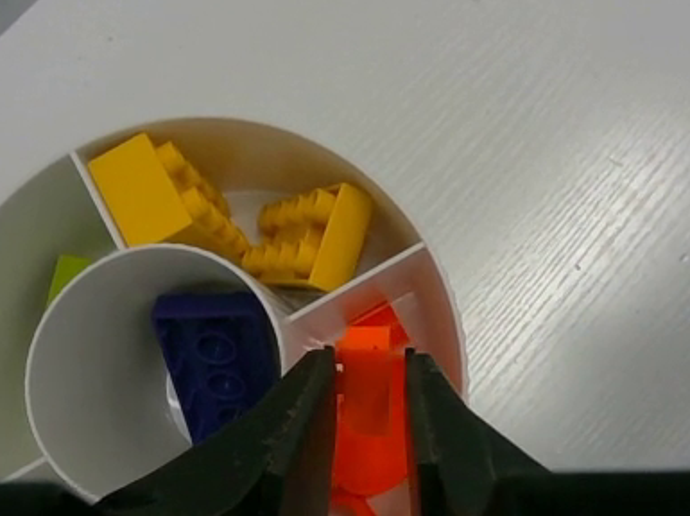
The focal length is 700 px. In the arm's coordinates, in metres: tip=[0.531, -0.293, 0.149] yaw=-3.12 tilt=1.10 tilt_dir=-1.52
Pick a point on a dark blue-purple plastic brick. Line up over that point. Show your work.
Dark blue-purple plastic brick: at (217, 355)
Where the gripper would land: (368, 368)
Gap right in the image ≈ -0.053 m
Gap up in the image ≈ 0.011 m
Image right, in the arm's axes = (cos(yaw), sin(yaw)) = (cos(-3.12), sin(-3.12)) = (-1.000, -0.022)
Image up, in the arm's axes = (-sin(yaw), cos(yaw)) = (0.022, -1.000)
Move = gap right × image right + gap up × image up = -0.053 × (-1.000, -0.022) + 0.011 × (0.022, -1.000) = (0.053, -0.010) m
Target = tip + move = (0.531, -0.293) + (0.053, -0.010) = (0.584, -0.303) m
Length of the move = √(0.053² + (-0.010)²) = 0.054 m
Lined up already (within 0.02 m)? 0.054 ≥ 0.02, so no
